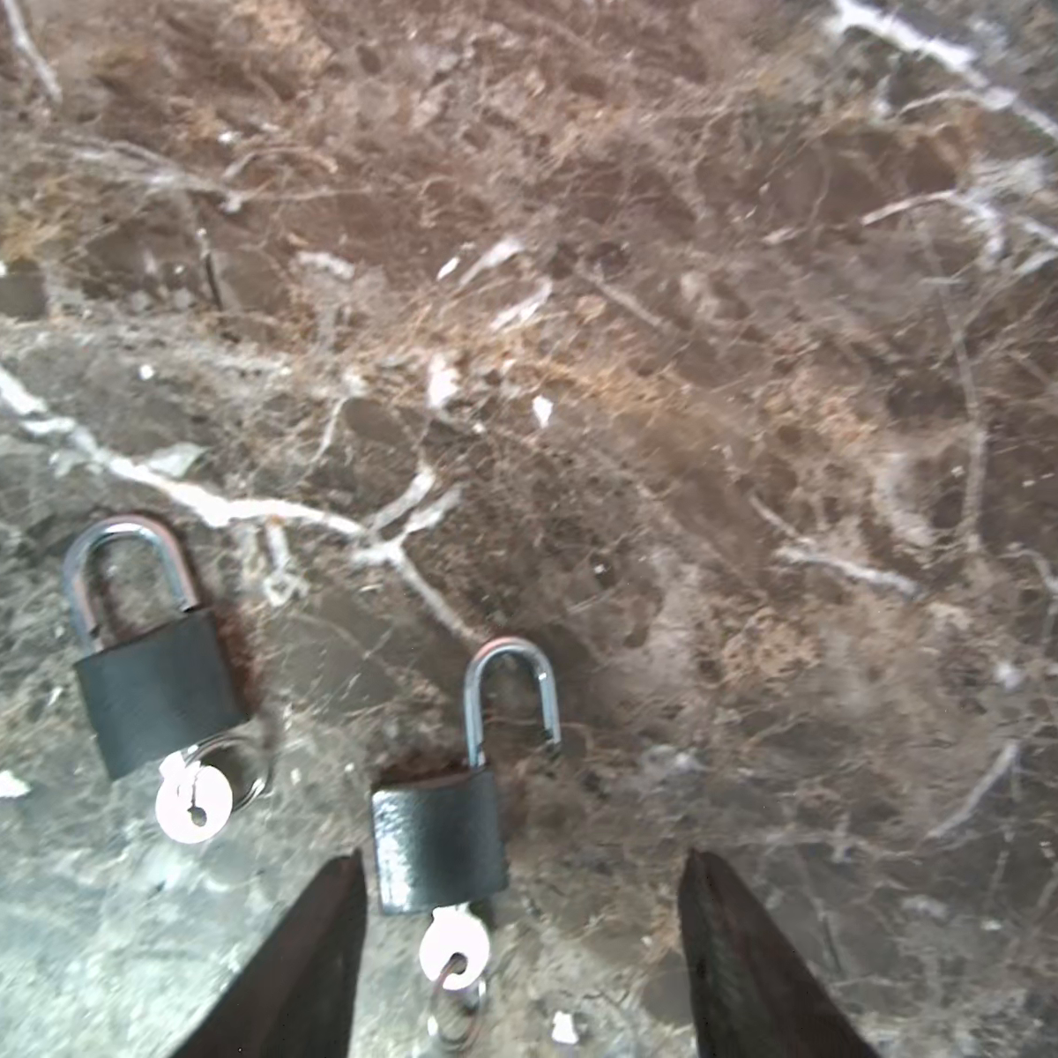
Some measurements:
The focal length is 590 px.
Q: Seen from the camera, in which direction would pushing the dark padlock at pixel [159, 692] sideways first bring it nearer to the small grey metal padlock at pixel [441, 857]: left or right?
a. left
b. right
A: b
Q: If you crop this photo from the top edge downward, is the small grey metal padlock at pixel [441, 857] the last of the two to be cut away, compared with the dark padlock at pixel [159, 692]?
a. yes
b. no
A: a
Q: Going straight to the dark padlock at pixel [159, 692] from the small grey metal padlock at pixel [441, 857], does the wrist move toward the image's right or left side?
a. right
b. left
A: b
